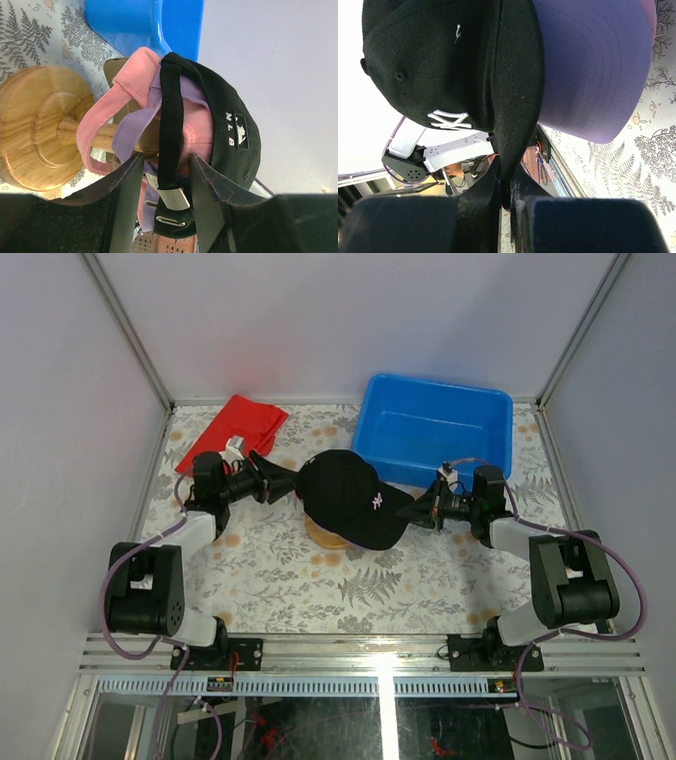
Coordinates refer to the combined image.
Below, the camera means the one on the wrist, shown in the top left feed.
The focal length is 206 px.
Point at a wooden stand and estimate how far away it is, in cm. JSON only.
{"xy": [37, 127], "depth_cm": 21.7}
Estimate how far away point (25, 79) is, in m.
0.203
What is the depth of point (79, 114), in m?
0.277
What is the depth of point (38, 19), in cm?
23.0
